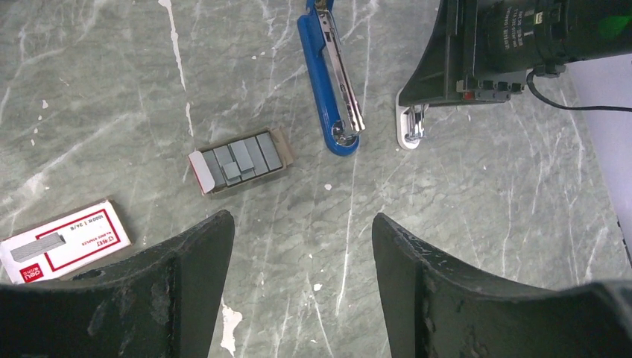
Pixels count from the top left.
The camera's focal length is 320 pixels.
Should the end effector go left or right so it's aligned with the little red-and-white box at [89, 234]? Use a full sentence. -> The side of the gripper that the little red-and-white box at [89, 234] is on is the left.
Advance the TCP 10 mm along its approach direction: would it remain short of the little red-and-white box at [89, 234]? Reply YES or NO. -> YES
